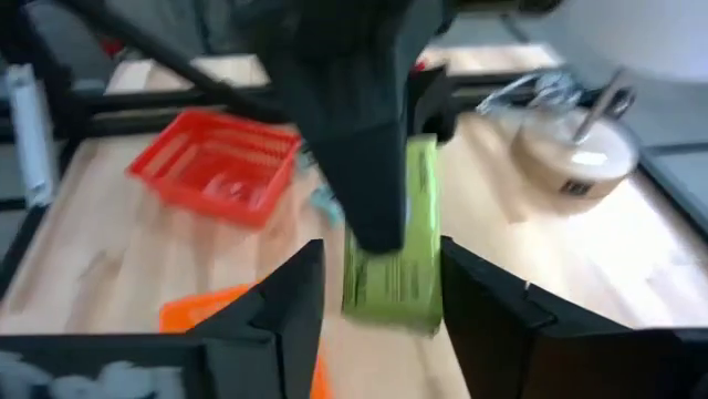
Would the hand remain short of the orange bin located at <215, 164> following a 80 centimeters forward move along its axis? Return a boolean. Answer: false
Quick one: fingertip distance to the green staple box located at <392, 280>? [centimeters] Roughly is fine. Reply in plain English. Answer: The distance separating the green staple box located at <392, 280> from the fingertips is 1 centimeter.
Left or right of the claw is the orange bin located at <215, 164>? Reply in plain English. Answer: The orange bin located at <215, 164> is positioned to the gripper's left.
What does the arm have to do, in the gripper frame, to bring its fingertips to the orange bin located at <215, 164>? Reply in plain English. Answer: In the gripper's frame, the offset from the fingertips to the orange bin located at <215, 164> is 18.4 centimeters left, 6.1 centimeters down and 33.9 centimeters forward.
